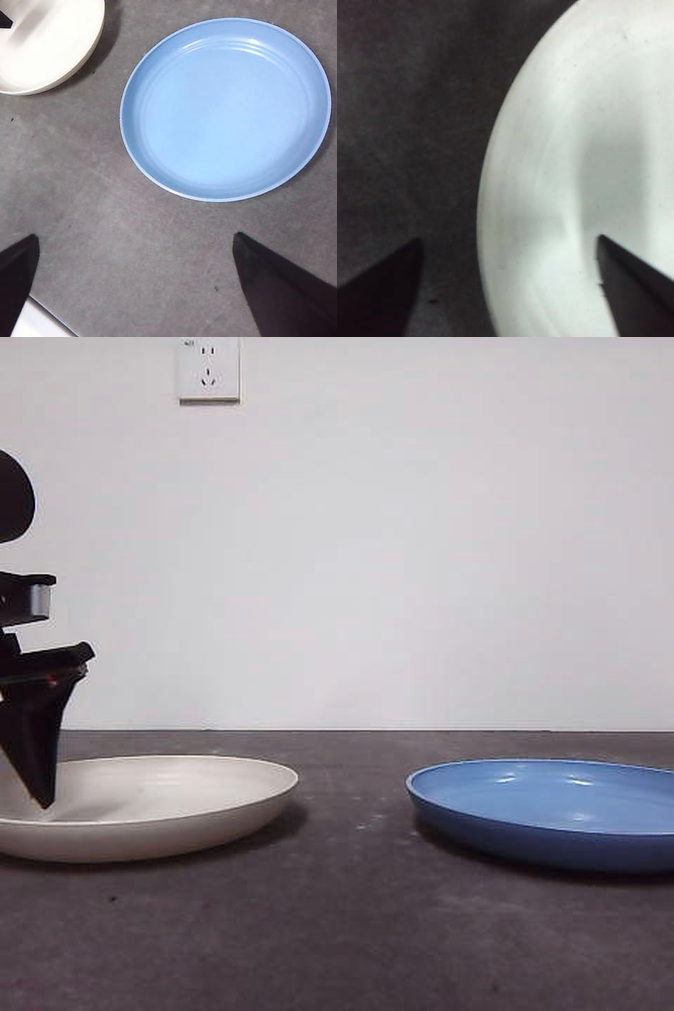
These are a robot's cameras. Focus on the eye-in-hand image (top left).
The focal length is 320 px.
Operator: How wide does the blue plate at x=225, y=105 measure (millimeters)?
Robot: 197 millimeters
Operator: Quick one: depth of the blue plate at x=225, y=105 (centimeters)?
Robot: 33.0 centimeters
